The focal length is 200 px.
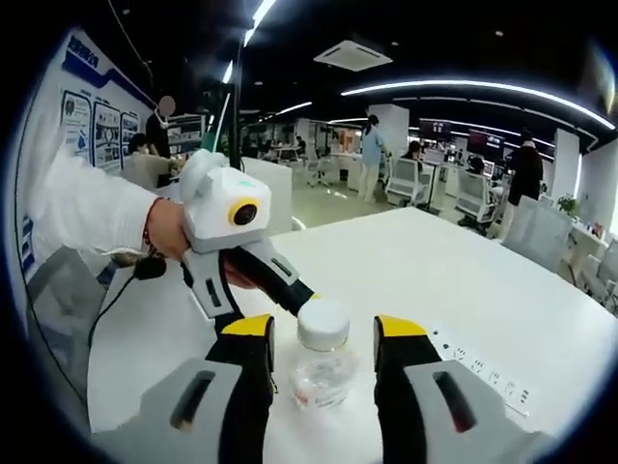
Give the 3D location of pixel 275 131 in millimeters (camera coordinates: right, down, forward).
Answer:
(-1203, -2542, 5054)

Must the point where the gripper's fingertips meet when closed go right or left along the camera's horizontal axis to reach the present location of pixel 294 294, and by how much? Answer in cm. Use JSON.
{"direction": "left", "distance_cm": 3.5}

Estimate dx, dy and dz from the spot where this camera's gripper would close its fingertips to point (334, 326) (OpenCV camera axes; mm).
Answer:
(-3, 1, -23)

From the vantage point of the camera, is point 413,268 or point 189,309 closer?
point 189,309

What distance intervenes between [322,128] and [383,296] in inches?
215.09

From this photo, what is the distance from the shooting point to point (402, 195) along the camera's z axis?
268.3 centimetres

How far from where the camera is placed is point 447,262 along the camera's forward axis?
1.534 feet

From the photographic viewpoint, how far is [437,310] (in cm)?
31.6

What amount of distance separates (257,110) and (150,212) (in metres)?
5.674

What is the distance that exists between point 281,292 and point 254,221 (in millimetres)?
72

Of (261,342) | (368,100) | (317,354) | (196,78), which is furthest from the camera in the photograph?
(368,100)

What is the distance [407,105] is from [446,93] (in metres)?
1.273

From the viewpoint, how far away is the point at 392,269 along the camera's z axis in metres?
0.451

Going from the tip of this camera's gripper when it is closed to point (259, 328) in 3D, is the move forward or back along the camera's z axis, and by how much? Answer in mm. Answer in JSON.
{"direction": "back", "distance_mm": 41}

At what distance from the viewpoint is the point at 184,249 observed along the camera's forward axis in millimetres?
166

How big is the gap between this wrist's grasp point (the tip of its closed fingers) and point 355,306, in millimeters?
239

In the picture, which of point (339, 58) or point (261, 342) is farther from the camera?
point (339, 58)

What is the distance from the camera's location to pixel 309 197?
3873mm

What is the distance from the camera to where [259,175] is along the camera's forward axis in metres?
1.835

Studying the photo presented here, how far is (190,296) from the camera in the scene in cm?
33.0

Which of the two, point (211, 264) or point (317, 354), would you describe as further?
point (211, 264)

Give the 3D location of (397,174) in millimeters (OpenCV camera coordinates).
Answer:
(1112, -733, 2728)

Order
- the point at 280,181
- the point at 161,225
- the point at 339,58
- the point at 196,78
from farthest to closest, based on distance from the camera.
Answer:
the point at 339,58
the point at 280,181
the point at 196,78
the point at 161,225

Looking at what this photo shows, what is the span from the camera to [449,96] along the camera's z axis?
3520mm

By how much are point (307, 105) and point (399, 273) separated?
18.440 ft

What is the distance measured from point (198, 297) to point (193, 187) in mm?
85

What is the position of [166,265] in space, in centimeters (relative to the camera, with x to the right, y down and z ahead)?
(-38.5, 10.0, 39.9)
